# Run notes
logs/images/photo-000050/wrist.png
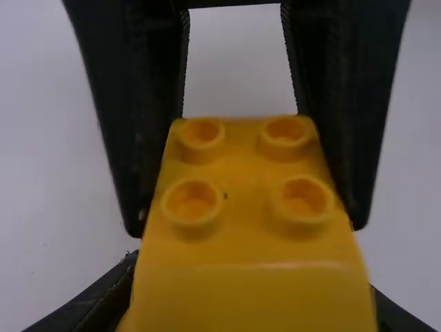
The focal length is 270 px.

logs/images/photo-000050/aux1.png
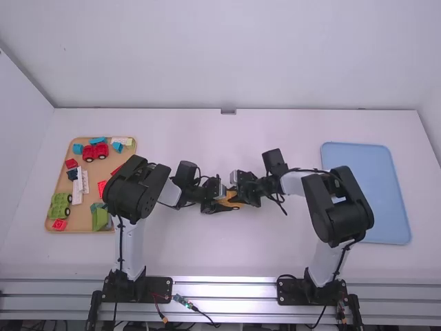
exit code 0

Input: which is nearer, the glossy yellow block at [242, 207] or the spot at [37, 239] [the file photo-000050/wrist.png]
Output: The glossy yellow block at [242, 207] is nearer the lens.
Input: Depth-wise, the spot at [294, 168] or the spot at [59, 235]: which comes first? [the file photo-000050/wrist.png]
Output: That's the spot at [294, 168].
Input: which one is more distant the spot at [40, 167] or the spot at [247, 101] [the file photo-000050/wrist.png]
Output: The more distant is the spot at [247, 101].
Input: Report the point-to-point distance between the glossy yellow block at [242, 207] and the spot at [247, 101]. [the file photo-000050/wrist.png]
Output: About 5.1in apart.
